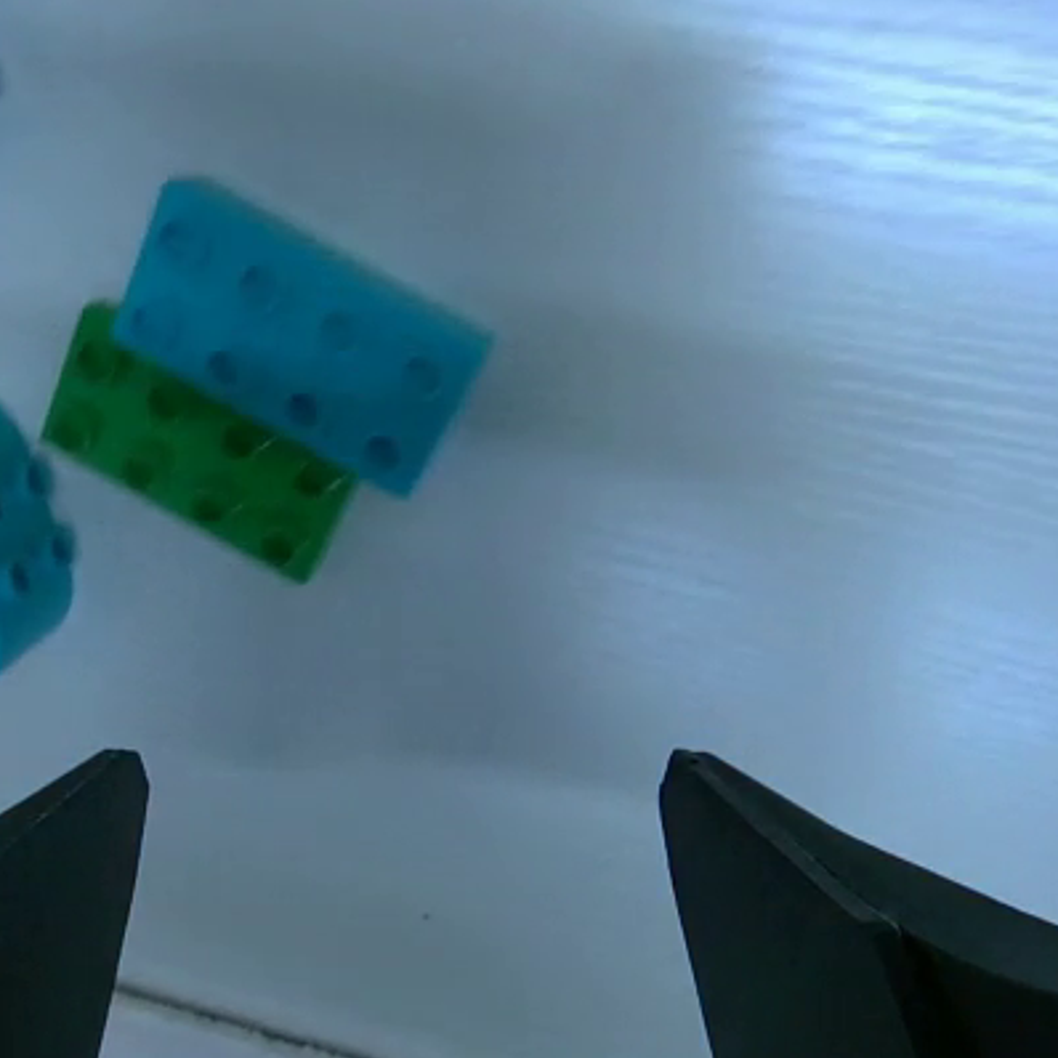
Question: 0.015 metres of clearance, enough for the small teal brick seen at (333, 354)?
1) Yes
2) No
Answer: 2

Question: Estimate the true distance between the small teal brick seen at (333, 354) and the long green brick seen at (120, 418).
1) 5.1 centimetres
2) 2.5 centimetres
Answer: 1

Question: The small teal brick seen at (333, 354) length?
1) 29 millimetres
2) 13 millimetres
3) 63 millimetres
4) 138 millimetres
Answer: 3

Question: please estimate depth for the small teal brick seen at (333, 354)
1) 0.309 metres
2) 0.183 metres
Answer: 2

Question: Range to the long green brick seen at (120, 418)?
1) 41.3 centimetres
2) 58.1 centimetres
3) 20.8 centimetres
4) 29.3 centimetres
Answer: 3

